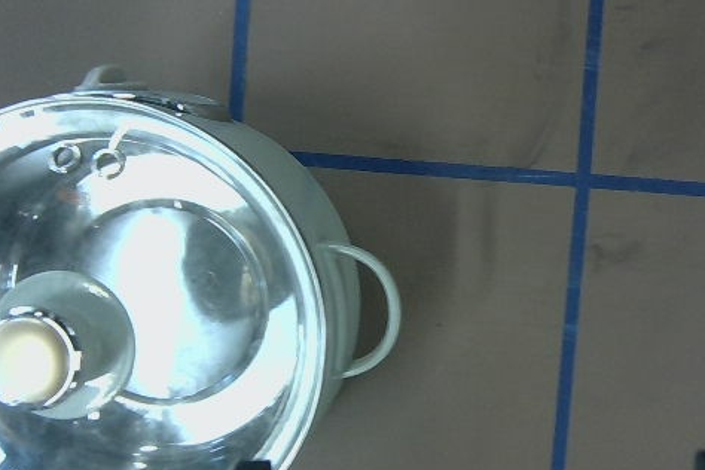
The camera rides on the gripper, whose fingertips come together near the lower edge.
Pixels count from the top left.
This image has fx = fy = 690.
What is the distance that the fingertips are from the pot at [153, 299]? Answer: Approx. 327 mm.
